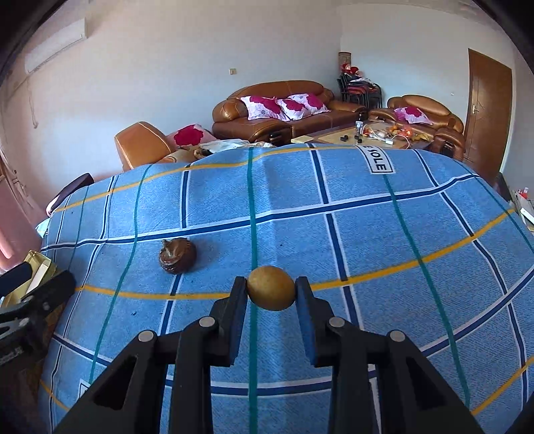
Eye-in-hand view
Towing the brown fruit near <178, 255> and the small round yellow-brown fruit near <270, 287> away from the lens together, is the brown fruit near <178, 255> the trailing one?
No

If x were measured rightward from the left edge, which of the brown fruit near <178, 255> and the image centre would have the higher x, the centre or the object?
The centre

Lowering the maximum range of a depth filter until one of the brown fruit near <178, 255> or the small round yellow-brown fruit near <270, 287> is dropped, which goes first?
The brown fruit

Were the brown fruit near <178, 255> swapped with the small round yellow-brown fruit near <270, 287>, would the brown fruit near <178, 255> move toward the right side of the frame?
Yes

